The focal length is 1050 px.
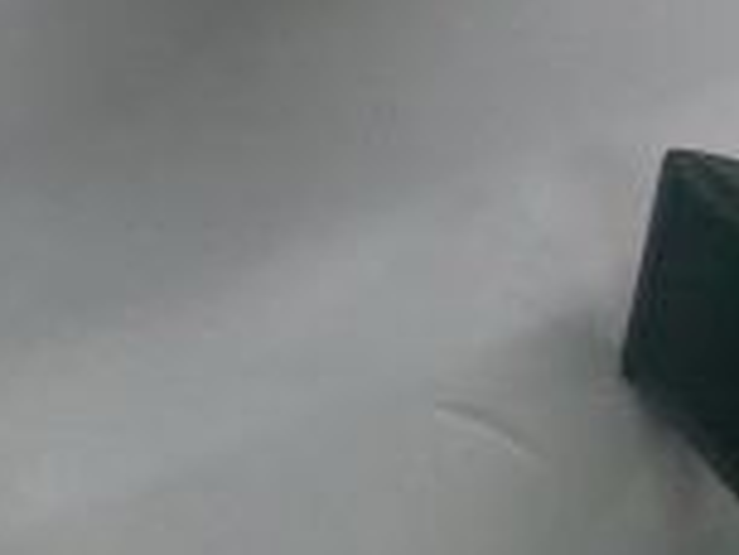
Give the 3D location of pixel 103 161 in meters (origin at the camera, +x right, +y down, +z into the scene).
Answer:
(-0.028, -0.012, 0.108)

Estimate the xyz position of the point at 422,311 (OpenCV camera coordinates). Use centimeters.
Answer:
(0.5, 0.3, 10.9)

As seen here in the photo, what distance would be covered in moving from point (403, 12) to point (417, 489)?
54mm

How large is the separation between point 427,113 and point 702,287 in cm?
3.8

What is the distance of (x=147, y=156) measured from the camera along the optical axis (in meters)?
0.109

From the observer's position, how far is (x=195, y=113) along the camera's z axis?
4.41 inches

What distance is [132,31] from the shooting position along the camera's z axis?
114mm

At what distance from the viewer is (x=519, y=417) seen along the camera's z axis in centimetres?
10.7

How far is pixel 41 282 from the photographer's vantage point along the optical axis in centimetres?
10.1

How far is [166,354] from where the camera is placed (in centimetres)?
10.2

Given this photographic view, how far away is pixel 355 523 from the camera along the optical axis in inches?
3.92

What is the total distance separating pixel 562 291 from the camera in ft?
0.371

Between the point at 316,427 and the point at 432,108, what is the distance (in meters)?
0.038

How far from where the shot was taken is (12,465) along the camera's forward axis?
0.309ft

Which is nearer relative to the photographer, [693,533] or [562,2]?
[693,533]

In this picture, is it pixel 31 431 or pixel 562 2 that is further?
pixel 562 2

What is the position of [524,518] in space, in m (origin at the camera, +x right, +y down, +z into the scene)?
(0.013, 0.022, 0.103)

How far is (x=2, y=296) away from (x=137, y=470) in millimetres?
22

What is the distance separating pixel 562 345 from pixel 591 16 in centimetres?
4.1

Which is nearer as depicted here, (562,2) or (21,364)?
(21,364)
